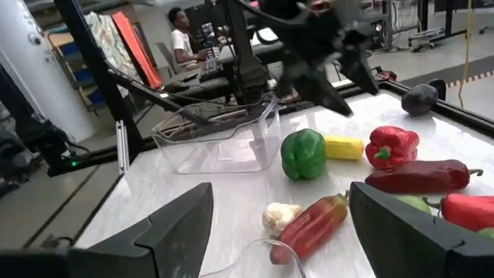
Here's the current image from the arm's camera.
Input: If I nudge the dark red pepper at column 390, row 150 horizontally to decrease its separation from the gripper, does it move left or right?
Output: left
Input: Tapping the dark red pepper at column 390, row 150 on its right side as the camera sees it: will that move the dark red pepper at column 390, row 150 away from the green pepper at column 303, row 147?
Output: no
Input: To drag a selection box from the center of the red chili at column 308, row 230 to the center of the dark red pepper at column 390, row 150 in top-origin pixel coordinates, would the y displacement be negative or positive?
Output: negative
